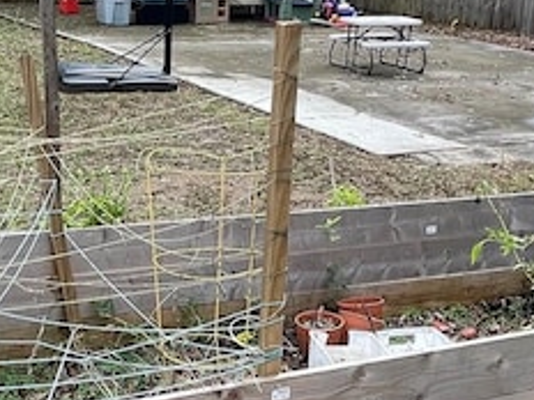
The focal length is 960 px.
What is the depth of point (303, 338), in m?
3.359
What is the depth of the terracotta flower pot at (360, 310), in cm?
350.1
